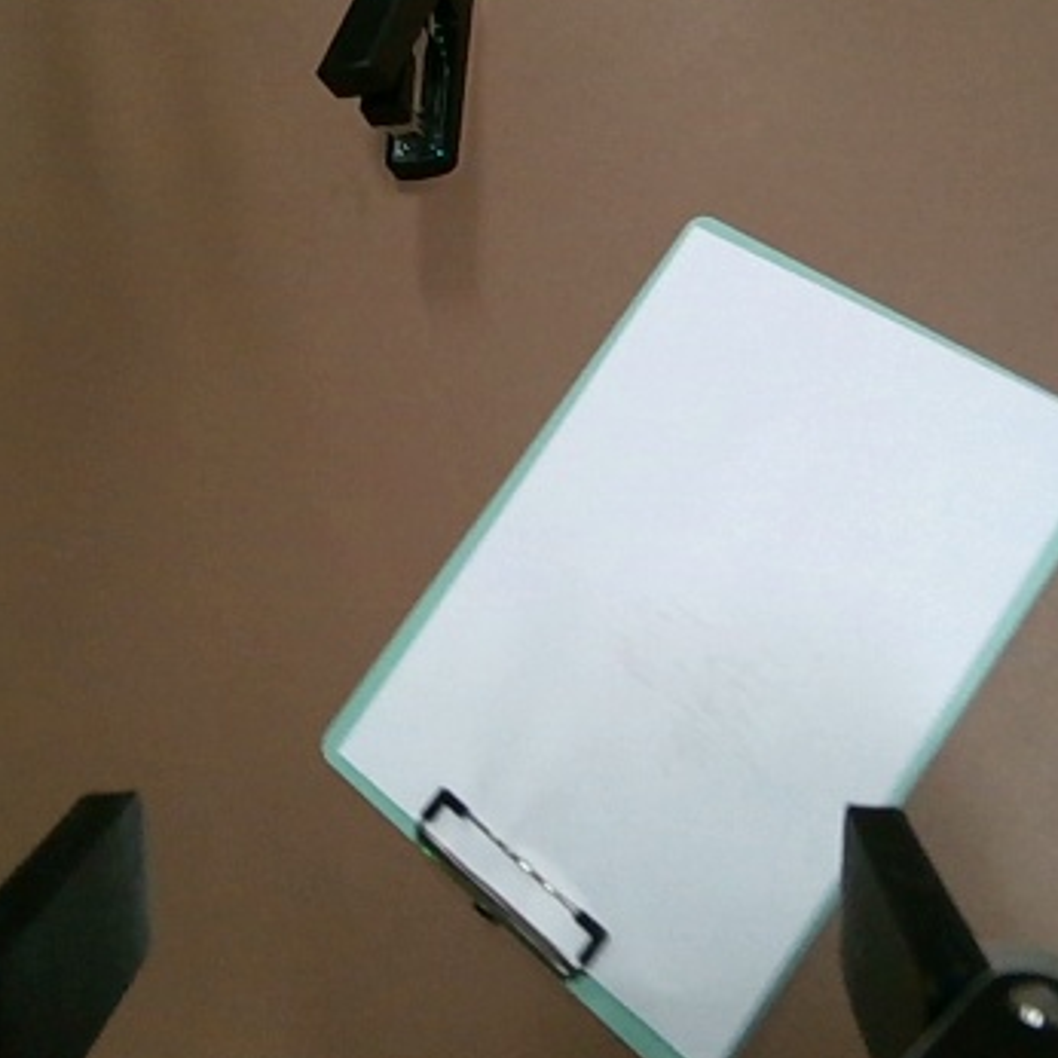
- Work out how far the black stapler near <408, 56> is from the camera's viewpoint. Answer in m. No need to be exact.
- 0.61 m
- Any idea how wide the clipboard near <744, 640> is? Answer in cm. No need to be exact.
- 22 cm
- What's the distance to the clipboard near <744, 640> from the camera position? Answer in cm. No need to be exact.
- 50 cm
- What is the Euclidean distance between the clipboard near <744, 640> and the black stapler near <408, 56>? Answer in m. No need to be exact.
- 0.34 m
